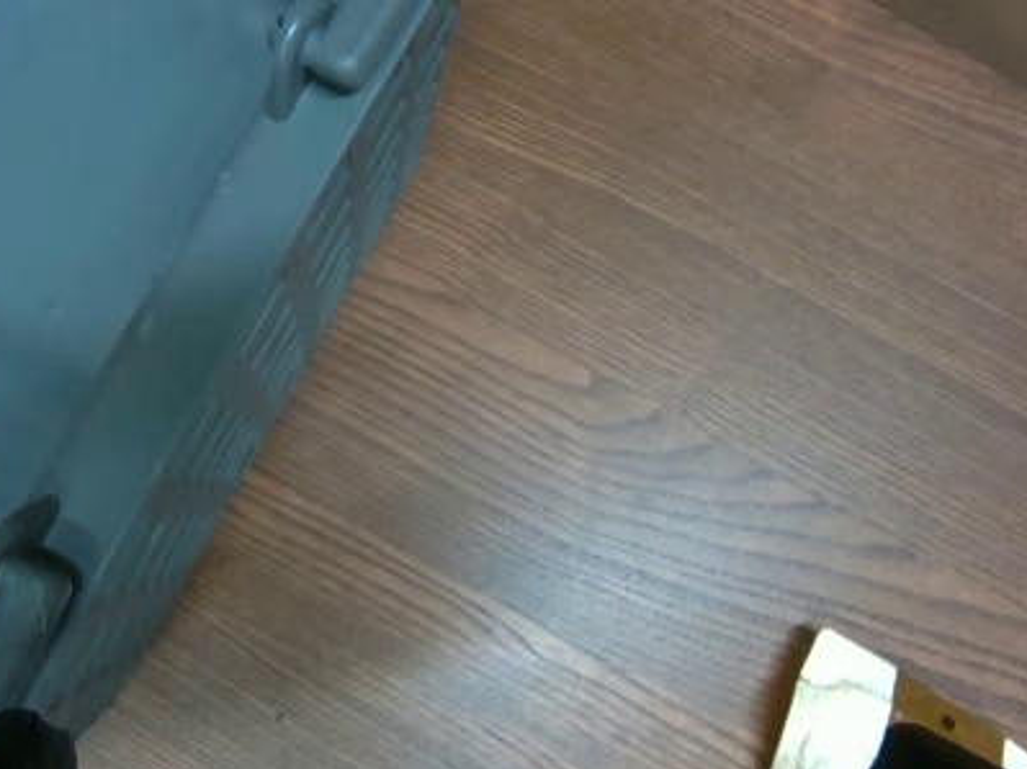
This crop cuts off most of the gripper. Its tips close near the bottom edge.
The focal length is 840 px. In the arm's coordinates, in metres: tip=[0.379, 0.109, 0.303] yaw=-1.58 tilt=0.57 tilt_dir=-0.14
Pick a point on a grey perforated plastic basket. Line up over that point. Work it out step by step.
Grey perforated plastic basket: pixel (11, 209)
Spot straight below the gripper: (409, 603)
Gap right in the picture: about -0.190 m
Gap up in the picture: about 0.184 m
Picture right, in the arm's axes = (cos(yaw), sin(yaw)) = (cos(-1.58), sin(-1.58)) = (-0.009, -1.000)
Picture up, in the arm's axes = (-sin(yaw), cos(yaw)) = (1.000, -0.009)
Move = gap right * picture right + gap up * picture up = -0.190 * (-0.009, -1.000) + 0.184 * (1.000, -0.009) = (0.186, 0.188) m
Target = tip + move = (0.379, 0.109) + (0.186, 0.188) = (0.565, 0.297) m
Distance to move = sqrt(0.186^2 + 0.188^2) = 0.264 m
Lined up already (within 0.02 m)? 0.264 >= 0.02, so no
